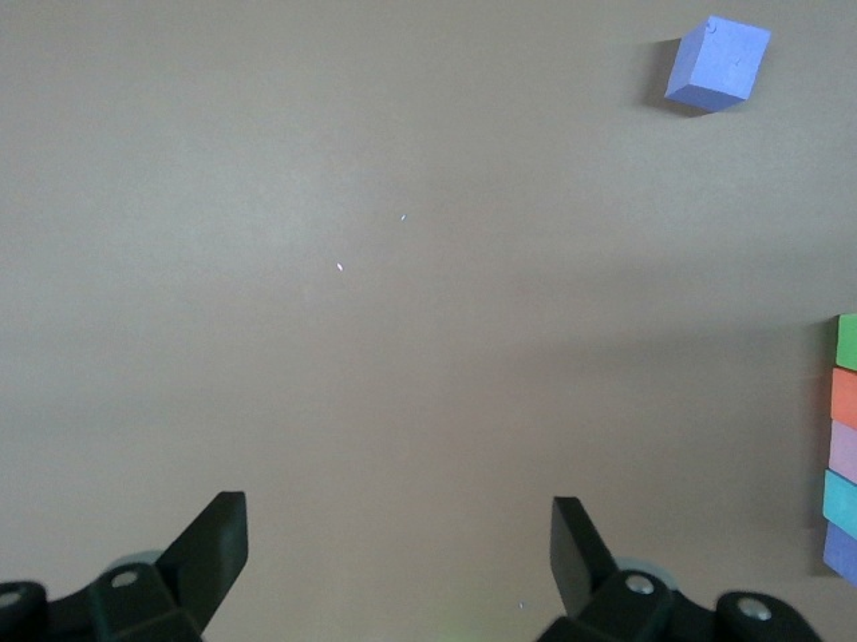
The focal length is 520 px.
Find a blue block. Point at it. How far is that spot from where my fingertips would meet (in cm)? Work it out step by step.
Where the fingertips would meet: pixel (400, 522), depth: about 16.4 cm
Blue block: pixel (718, 59), depth: about 48.6 cm
Ahead = object depth - fingertip depth = 48.6 - 16.4 = 32.2 cm
Right of the fingertips: about 28.0 cm
Down from the fingertips: about -31.5 cm
Straight-line distance = sqrt(ahead^2 + right^2 + down^2) = sqrt(32.2^2 + 28.0^2 + (-31.5)^2) = 53.0 cm
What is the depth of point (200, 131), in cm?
56.0
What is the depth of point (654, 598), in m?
0.100
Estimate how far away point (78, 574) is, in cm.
66.0
